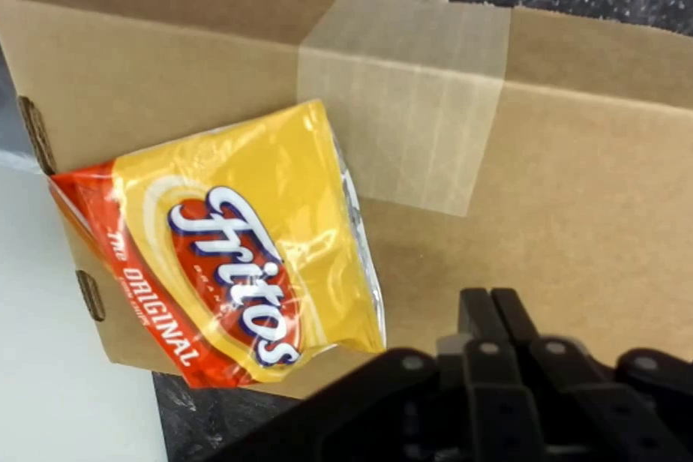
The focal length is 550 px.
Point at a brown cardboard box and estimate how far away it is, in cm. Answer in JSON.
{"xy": [589, 156], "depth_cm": 20.9}
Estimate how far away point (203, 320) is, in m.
0.25
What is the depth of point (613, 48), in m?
0.23
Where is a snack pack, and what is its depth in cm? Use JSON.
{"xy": [216, 214], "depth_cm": 22.5}
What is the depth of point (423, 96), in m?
0.20
